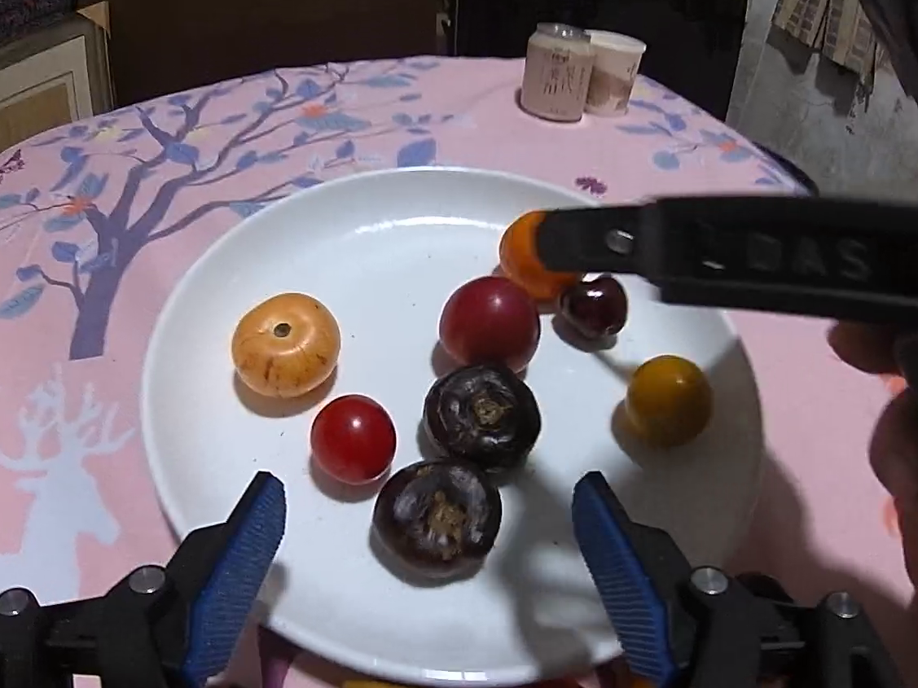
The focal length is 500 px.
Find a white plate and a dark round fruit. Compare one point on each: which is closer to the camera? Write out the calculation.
White plate: at (383, 246), depth ≈ 26.5 cm
Dark round fruit: at (482, 415), depth ≈ 17.5 cm
Comparison: 17.5 < 26.5
Closer to the camera: dark round fruit
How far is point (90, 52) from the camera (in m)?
0.820
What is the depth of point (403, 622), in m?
0.140
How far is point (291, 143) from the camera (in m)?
0.375
